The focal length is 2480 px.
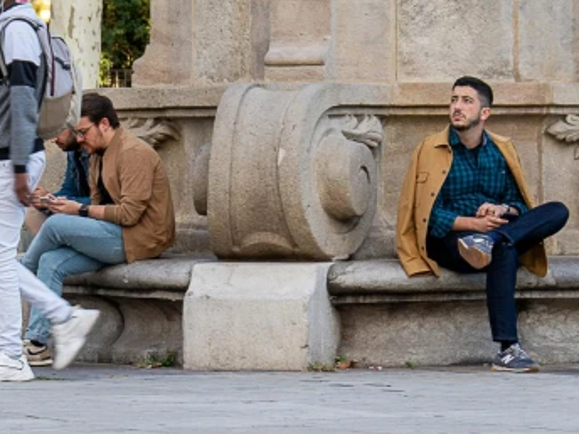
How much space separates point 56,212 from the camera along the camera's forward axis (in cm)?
1165

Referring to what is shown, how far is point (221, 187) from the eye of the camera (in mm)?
11007

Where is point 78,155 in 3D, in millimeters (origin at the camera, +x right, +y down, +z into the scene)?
(-1008, -294, 11890)

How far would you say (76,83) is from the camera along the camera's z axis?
11.7 m

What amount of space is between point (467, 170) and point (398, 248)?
474mm

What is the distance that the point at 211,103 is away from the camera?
11.6 metres

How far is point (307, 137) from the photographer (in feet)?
35.7

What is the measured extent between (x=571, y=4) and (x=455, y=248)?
4.74 feet

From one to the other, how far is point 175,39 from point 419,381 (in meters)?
2.50

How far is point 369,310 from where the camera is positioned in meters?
11.3

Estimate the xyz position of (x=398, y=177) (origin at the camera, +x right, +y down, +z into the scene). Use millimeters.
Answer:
(509, -185, 11647)

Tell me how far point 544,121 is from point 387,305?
1.21 metres

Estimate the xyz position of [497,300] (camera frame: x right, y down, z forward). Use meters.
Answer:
(0.92, 0.37, 10.99)

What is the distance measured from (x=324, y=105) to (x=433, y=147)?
532 mm

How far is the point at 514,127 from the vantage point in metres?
11.7

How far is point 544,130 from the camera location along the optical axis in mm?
11706

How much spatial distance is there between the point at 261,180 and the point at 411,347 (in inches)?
44.1

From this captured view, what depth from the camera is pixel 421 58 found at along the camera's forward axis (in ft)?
38.1
